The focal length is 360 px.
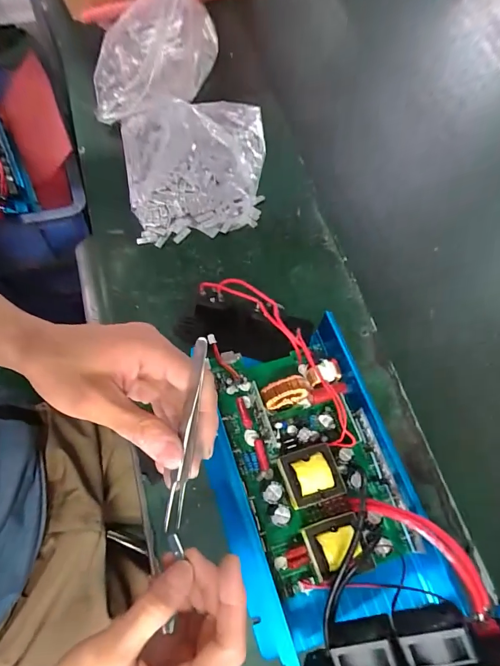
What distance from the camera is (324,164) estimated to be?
2.220 feet

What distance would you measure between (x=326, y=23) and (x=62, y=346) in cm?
98.0

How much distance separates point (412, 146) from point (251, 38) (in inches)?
21.08

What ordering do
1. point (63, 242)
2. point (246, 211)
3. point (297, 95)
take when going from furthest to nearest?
point (297, 95), point (63, 242), point (246, 211)

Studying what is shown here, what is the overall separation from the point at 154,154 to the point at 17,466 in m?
0.411

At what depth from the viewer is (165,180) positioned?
488 mm

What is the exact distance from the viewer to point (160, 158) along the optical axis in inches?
19.32

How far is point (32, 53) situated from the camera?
79.0cm

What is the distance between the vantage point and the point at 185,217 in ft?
1.551

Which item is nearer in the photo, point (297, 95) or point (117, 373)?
point (117, 373)

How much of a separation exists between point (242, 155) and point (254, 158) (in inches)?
1.17

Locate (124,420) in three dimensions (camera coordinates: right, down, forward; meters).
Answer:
(-0.073, 0.053, 0.195)

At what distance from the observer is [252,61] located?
3.316ft

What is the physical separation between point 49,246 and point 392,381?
0.661 metres

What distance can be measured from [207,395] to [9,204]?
0.596 meters

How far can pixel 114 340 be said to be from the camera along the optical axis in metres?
0.212

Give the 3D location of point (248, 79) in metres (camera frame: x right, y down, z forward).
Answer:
(-0.012, -0.607, 1.063)

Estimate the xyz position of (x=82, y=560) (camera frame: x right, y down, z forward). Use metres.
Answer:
(-0.200, 0.274, 0.364)

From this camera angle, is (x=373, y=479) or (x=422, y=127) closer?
(x=373, y=479)

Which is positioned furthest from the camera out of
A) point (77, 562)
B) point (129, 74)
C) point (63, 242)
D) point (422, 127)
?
point (63, 242)

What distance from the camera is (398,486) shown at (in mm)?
289

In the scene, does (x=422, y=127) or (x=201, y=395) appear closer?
(x=201, y=395)

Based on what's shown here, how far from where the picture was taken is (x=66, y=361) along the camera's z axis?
8.07 inches
